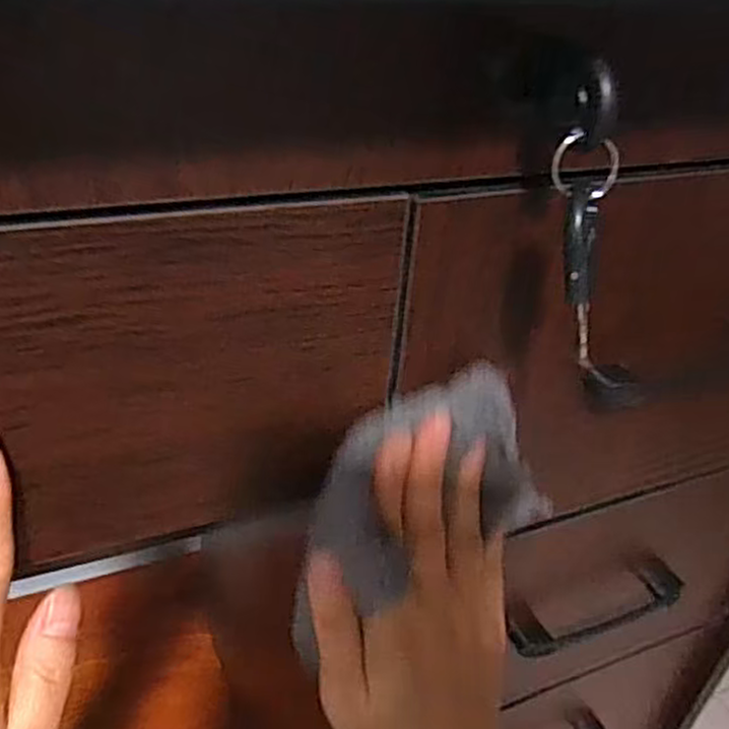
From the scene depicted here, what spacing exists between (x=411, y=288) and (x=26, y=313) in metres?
0.113

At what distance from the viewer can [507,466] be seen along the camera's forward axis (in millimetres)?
298

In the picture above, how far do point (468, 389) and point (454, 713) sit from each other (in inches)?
4.91

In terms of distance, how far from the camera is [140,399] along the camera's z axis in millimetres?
238

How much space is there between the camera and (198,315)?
22.8 cm

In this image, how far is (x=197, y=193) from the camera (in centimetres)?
20.4

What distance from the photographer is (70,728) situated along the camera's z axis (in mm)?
725

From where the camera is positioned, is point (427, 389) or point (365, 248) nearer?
point (365, 248)

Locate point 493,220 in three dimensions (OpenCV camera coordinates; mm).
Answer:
(42, -46, 248)

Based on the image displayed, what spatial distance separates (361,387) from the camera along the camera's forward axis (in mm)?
263

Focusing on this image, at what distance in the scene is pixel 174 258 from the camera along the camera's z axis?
0.215 meters

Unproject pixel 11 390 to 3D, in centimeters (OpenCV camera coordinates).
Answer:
(-9.8, 0.8, 21.9)

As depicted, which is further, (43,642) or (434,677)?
(434,677)

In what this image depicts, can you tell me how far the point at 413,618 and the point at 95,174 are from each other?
7.36 inches

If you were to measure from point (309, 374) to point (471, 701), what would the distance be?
0.147 meters

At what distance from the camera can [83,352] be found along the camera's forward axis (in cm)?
22.3

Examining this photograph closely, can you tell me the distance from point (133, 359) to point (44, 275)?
0.035 meters

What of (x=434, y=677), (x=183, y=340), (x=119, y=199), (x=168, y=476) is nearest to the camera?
(x=119, y=199)

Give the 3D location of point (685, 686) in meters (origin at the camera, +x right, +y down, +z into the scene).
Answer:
(0.256, 0.256, 0.577)

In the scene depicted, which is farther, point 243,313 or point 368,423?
point 368,423

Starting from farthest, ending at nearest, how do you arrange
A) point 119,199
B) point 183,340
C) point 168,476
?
point 168,476, point 183,340, point 119,199

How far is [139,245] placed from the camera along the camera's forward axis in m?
0.209

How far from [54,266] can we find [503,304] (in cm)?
14.5
